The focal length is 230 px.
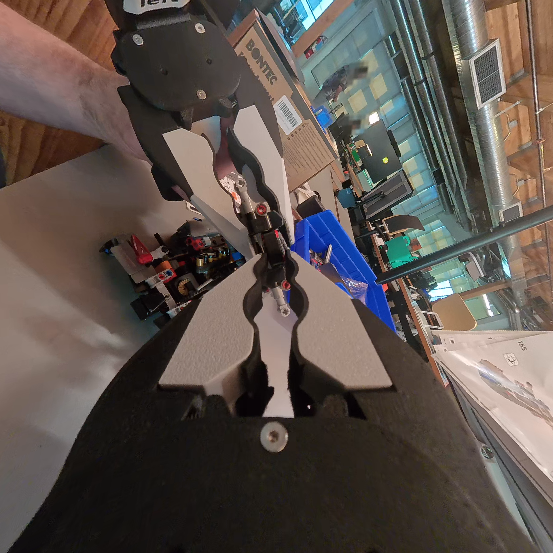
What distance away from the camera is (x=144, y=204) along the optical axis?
24.5cm

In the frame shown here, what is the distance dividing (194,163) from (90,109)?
4.30 inches

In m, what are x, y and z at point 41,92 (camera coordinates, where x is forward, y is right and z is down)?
(0.174, -0.176, -0.138)

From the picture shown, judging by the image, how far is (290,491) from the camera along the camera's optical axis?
0.138 feet

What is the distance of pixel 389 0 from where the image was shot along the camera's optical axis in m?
4.450

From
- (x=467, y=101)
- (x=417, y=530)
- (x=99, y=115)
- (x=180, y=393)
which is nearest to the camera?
(x=417, y=530)

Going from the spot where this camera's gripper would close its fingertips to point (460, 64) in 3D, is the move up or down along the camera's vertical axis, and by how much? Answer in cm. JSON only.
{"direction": "up", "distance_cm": 305.3}

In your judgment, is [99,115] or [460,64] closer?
[99,115]

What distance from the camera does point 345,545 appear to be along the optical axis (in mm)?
37

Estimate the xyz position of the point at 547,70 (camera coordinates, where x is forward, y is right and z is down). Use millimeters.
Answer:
(3222, 3770, -2866)

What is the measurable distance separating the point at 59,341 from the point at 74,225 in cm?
9.2

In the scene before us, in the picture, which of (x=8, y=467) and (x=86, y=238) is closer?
(x=8, y=467)

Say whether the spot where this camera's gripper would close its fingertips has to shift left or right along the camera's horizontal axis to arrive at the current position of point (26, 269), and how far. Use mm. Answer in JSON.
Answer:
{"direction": "left", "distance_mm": 164}

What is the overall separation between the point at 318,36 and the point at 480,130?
116.74 inches

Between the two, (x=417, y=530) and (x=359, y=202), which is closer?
(x=417, y=530)

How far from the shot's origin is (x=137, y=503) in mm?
41

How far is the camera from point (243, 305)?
0.297 ft

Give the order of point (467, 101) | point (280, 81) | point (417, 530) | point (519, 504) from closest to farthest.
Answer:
point (417, 530) < point (519, 504) < point (280, 81) < point (467, 101)

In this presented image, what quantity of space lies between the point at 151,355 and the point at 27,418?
0.414ft

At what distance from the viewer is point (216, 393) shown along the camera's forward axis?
0.064 meters

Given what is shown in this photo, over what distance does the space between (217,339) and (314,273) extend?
55mm

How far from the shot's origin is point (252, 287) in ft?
0.330

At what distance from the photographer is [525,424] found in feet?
0.835

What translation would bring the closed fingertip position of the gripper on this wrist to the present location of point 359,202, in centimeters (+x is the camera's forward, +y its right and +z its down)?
(145.9, 57.7, -49.8)

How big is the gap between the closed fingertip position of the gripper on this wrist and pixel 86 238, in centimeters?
15.9

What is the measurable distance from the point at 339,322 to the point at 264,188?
12.3 cm

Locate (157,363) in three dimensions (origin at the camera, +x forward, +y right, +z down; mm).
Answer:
(69, -35, 26)
